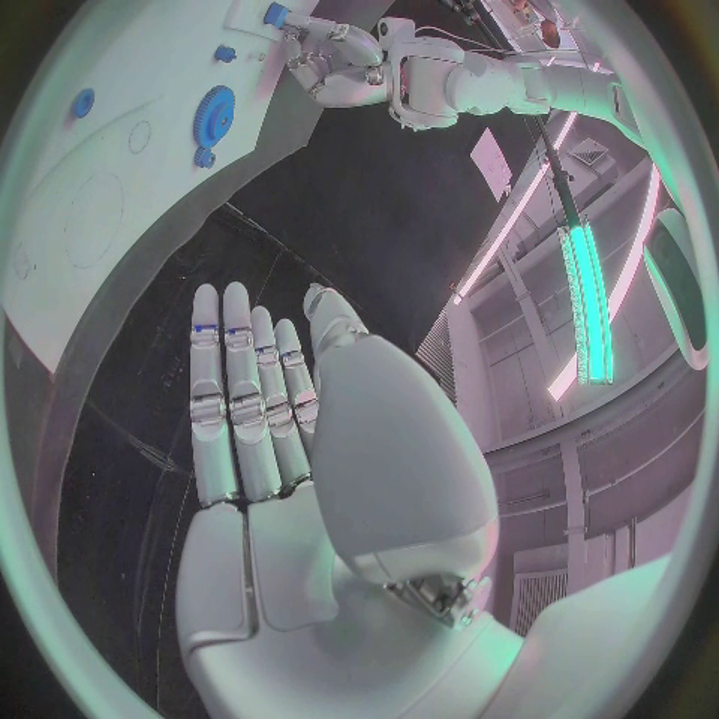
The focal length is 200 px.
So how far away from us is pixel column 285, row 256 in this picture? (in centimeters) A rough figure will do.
~85 centimeters
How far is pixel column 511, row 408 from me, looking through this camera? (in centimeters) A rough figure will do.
~199 centimeters
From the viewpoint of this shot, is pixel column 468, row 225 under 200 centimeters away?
yes
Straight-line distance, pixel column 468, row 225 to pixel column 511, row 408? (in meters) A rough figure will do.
~1.99 meters
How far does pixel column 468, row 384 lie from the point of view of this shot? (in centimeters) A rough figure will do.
~188 centimeters
